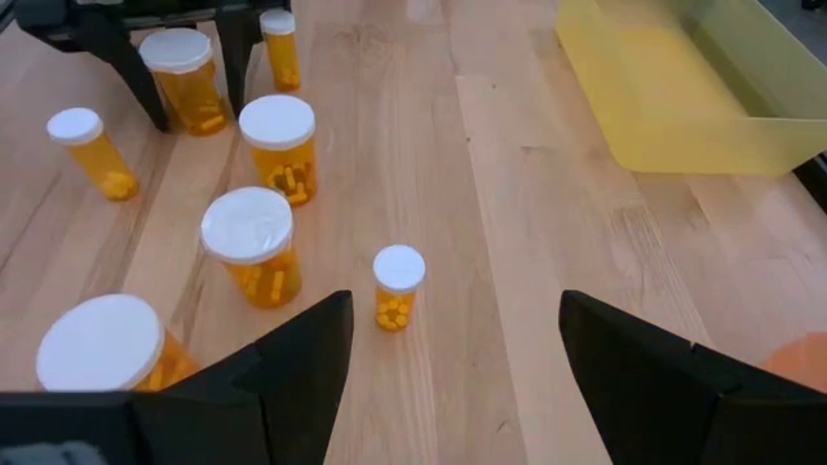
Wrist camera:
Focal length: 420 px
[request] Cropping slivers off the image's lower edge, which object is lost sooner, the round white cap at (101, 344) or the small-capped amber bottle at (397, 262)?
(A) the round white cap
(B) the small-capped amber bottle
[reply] A
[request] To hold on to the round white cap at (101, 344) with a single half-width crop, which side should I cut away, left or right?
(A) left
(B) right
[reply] B
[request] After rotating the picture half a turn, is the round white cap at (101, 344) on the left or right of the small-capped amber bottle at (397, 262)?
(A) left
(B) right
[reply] B
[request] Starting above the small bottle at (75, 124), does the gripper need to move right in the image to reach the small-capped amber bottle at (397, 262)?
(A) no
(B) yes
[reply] B
